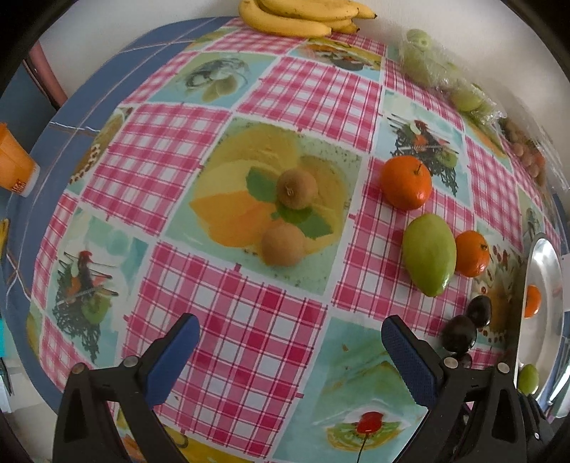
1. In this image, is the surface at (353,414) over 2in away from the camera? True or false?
True
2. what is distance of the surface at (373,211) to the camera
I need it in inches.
~5.7in
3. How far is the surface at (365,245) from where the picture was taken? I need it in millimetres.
~139mm
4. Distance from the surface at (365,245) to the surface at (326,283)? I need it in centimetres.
~3.7cm
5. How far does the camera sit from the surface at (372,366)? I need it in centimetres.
~12.0cm
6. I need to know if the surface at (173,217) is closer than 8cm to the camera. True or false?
False
